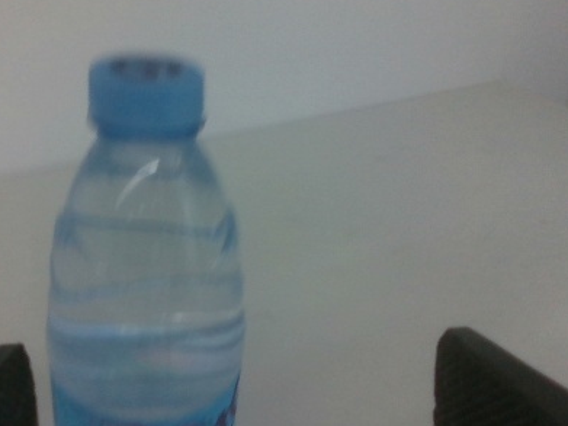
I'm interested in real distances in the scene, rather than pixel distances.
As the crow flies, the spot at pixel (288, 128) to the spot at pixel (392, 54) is 11.5 centimetres.
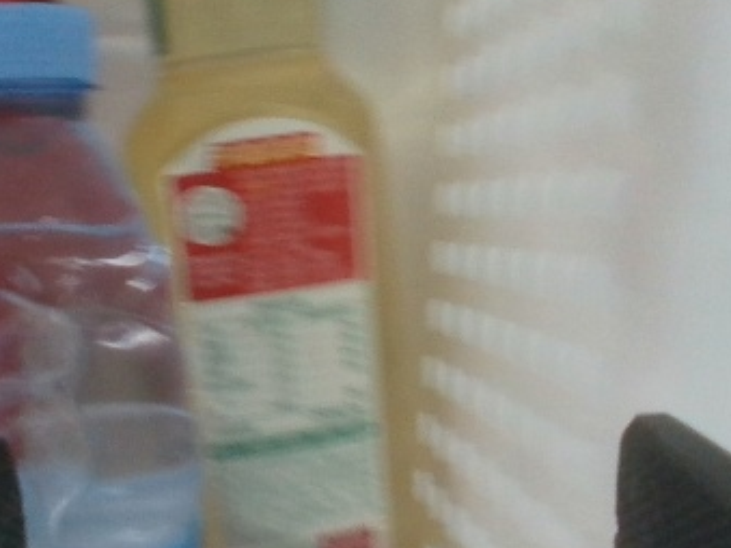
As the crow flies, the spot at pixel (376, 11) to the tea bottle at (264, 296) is 11.1 centimetres.
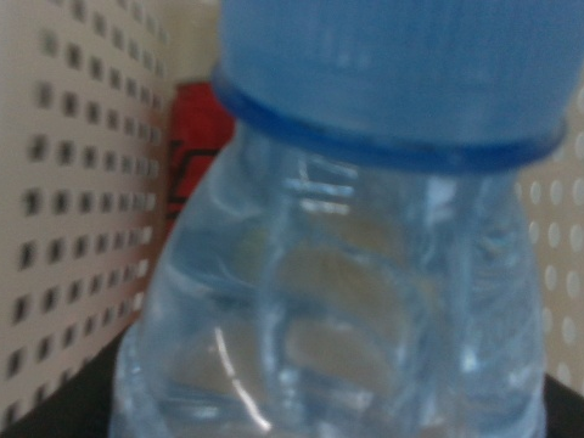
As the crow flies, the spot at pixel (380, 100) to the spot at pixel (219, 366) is 19.6 centimetres.
